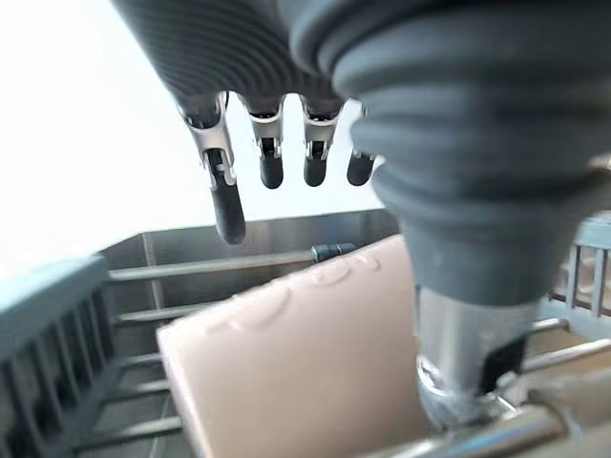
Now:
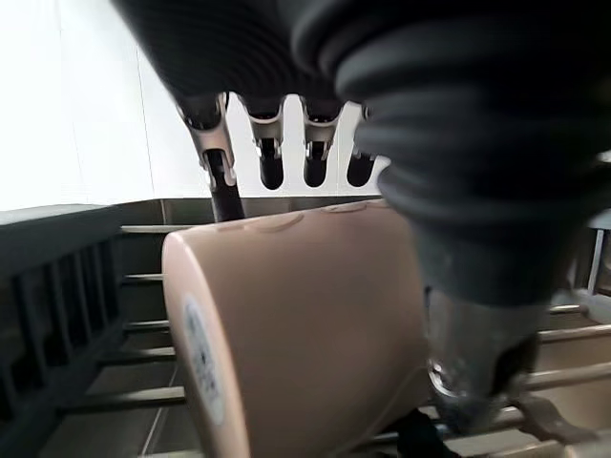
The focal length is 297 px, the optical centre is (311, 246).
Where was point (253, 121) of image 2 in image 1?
on the gripper
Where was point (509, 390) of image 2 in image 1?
on the gripper
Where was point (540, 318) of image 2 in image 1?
on the gripper
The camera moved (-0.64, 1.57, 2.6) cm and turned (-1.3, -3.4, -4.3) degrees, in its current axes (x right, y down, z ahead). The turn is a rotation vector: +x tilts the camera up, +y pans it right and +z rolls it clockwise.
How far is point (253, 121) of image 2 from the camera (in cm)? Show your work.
Same point in image 1: it moves with the camera, so can't triangulate
Depth by eye ≈ 13.8 cm
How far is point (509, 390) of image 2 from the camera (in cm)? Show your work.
Same point in image 1: it moves with the camera, so can't triangulate
Depth by eye ≈ 7.3 cm
